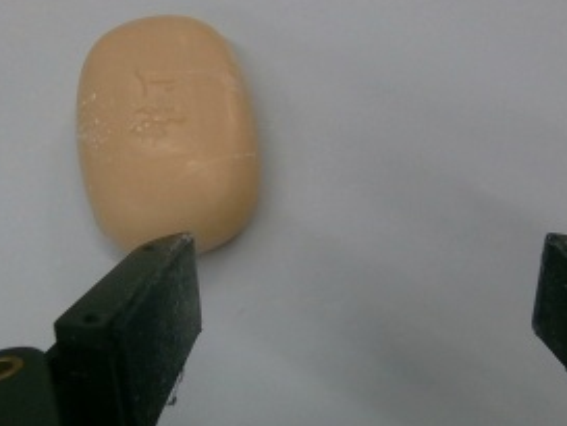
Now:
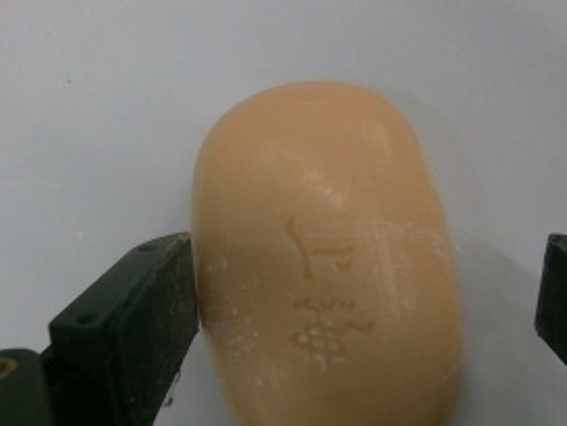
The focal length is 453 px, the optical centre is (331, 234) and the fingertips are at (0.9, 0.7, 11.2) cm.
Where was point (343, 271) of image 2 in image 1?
[168, 92]
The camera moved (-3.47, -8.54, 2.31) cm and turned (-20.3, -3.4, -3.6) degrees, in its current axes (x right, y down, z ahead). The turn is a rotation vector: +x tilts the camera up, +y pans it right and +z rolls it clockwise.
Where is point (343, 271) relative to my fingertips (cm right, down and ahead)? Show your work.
In image 1: (168, 92)
Lens distortion: small
With the camera's turn undone = (168, 92) rotated by (20.3, 3.4, 3.6) degrees = (184, -122)
Shift in y = -122 - 271 = -393 px
Pixels from centre = -122 - 234 = -356 px
Depth = (focal length × move down - pixels from centre × move ahead) / shift = (453 × (-8.54) - (-356) × 2.31) / (-393) = (-3868.62 - (-822.36)) / (-393) = -3046.26 / (-393) = 7.8 cm
Right of the camera = (x - centre x) × depth / focal length = (343 - 331) × 7.8 / 453 = 0.2 cm
Down from the camera = (y - centre y) × depth / focal length = (271 - 234) × 7.8 / 453 = 0.6 cm
Offset = (right, down, depth) - fingertips = (0.2, 0.6, 7.8) - (0.9, 0.7, 11.2) = (-0.7, -0.1, -3.4) cm
Between the fingers? maybe
